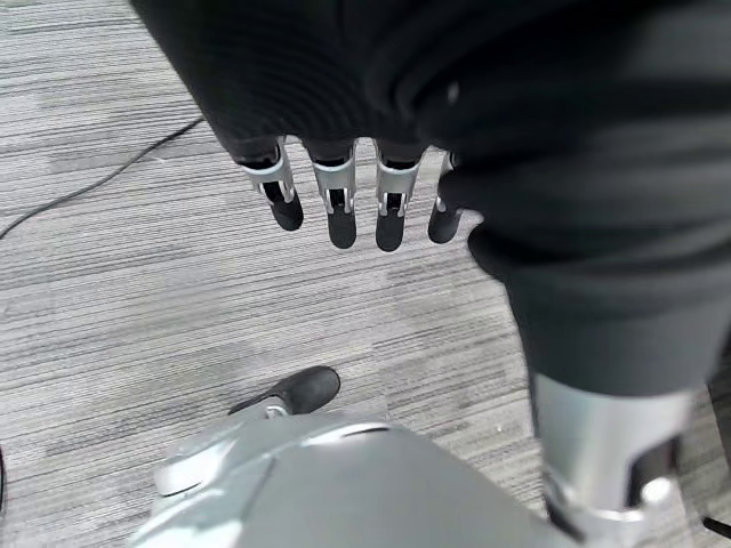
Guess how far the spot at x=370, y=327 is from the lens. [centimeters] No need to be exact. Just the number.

63

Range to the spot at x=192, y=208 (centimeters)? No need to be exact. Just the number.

60

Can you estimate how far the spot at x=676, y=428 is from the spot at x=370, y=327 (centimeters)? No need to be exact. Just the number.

55

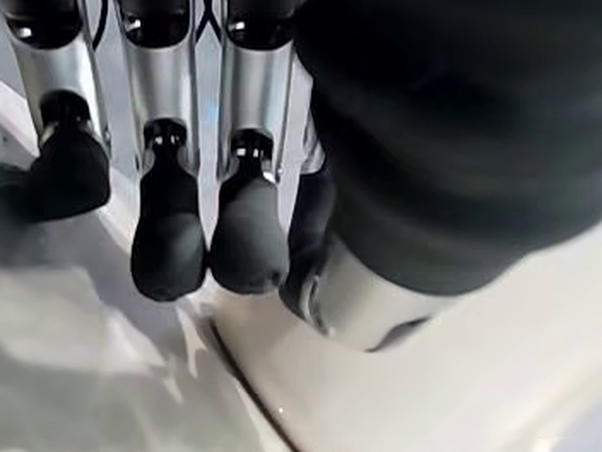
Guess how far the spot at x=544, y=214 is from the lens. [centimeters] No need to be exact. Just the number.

8

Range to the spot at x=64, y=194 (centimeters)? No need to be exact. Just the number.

12

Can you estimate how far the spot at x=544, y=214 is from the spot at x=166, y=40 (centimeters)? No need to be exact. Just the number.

9

